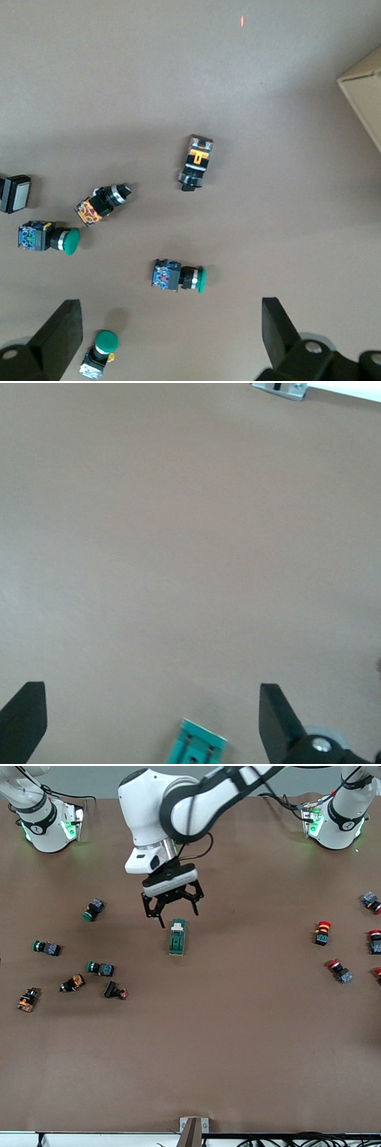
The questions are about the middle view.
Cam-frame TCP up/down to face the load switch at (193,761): down
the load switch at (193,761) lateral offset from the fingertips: right 2.6 cm
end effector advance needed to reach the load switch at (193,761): 13.9 cm
